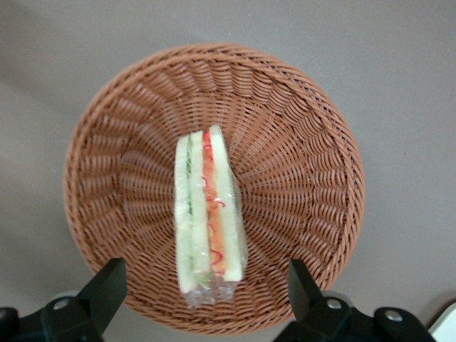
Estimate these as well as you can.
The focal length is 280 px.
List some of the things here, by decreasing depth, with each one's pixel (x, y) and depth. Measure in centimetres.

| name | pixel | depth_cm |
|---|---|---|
| brown wicker basket | [296, 161] | 29.6 |
| wrapped sandwich | [211, 247] | 20.9 |

